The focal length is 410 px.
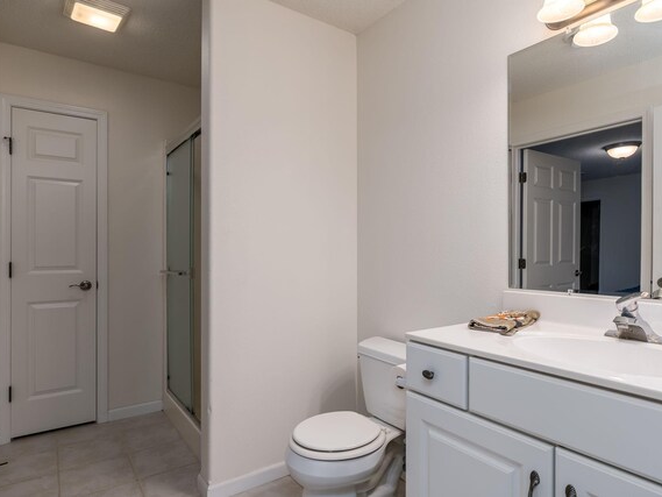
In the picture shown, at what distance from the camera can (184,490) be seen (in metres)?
1.94

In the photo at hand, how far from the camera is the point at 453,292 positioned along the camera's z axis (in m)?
1.75

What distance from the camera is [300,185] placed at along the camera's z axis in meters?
2.11

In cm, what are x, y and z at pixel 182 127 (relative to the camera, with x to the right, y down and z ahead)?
(-111, -90, 305)

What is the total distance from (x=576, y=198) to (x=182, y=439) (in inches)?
96.5

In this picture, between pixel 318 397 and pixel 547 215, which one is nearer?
pixel 547 215

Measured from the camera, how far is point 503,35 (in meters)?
1.57

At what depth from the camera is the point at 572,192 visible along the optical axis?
1435mm

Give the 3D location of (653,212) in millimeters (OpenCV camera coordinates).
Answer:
(976, -109, 1215)

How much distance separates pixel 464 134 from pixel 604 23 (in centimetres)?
57

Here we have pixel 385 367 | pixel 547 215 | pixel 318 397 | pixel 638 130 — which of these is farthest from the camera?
pixel 318 397

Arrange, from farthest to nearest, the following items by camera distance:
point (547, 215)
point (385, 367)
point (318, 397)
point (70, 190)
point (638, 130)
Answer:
point (70, 190) → point (318, 397) → point (385, 367) → point (547, 215) → point (638, 130)

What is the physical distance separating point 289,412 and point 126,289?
60.3 inches

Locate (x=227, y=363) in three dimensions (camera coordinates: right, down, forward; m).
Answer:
(-0.48, 0.53, 1.88)

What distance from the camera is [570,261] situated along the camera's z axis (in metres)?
1.43

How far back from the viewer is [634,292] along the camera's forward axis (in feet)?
4.07

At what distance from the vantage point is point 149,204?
291 centimetres

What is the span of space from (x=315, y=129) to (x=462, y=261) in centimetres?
104

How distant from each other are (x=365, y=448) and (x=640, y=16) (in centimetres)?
171

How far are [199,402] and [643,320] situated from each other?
6.86 feet

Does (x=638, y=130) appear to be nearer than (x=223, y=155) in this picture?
Yes

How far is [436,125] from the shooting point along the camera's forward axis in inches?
71.9
